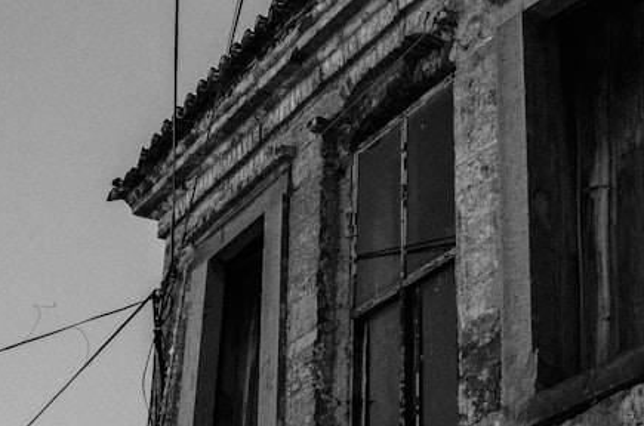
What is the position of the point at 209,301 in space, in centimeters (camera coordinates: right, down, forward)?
(-67, 53, 1048)

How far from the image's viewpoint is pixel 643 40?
7585mm

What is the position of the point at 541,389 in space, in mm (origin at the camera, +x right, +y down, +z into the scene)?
(902, 729, 7149)

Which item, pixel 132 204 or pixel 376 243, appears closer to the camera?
pixel 376 243

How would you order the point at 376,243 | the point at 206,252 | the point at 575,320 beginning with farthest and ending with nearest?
the point at 206,252 > the point at 376,243 > the point at 575,320

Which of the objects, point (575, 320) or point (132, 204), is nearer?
point (575, 320)

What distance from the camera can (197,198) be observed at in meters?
10.9

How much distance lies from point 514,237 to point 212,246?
11.0 feet

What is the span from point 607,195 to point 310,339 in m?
2.12

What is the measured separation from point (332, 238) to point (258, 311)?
132 centimetres

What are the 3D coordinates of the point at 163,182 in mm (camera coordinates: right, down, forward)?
(-1016, -196, 11275)

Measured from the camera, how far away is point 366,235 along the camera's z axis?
29.6ft

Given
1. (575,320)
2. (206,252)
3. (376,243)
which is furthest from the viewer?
(206,252)

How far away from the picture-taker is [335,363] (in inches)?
352

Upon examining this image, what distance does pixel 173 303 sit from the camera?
431 inches

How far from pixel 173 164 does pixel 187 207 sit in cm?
29

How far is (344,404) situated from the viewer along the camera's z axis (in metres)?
8.79

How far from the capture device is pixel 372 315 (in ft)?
29.0

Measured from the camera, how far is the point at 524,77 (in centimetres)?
776

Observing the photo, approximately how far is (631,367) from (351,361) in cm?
242

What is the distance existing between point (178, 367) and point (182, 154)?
4.49 ft

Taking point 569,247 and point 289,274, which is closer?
point 569,247

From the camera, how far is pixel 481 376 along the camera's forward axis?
7533mm
